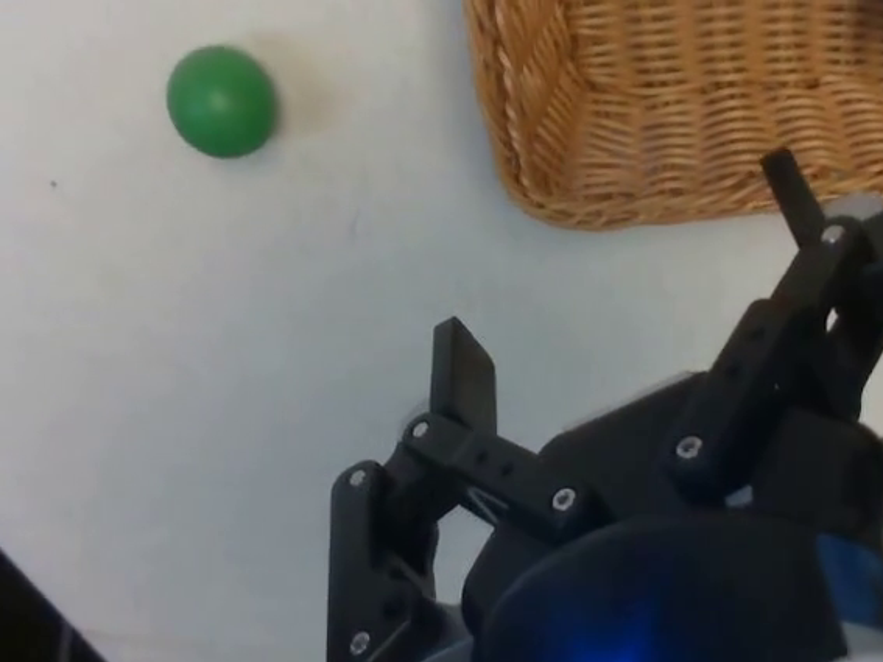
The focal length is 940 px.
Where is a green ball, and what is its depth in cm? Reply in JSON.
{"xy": [223, 102], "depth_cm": 37.5}
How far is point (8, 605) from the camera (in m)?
0.64
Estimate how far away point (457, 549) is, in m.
0.59
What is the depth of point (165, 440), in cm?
54.1
